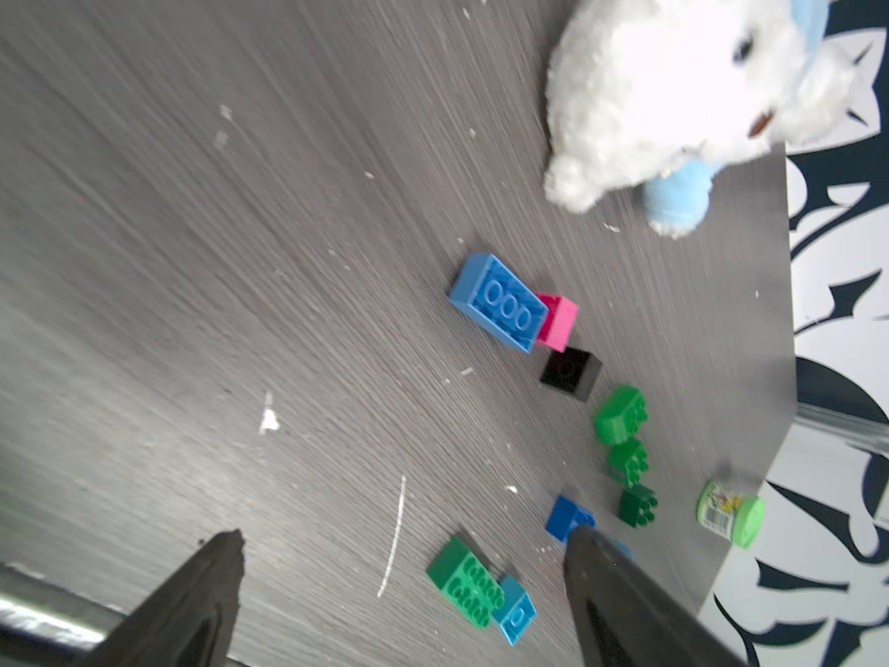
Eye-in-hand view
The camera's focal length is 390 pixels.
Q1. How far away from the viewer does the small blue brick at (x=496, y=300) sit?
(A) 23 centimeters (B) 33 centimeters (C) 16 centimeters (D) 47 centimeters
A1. A

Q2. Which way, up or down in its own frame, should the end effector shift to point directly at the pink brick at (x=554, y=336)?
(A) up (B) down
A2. B

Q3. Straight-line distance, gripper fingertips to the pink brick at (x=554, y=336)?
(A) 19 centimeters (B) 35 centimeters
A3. A

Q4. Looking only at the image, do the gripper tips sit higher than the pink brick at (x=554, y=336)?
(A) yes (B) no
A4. B

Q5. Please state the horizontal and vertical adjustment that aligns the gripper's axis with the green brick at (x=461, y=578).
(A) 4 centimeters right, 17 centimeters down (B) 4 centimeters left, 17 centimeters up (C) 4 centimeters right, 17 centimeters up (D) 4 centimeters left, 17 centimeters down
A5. A

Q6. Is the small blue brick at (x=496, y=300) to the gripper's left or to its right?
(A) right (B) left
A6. A

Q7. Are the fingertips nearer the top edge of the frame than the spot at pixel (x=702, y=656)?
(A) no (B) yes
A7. B

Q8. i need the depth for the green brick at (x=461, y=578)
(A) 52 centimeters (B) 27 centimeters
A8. B

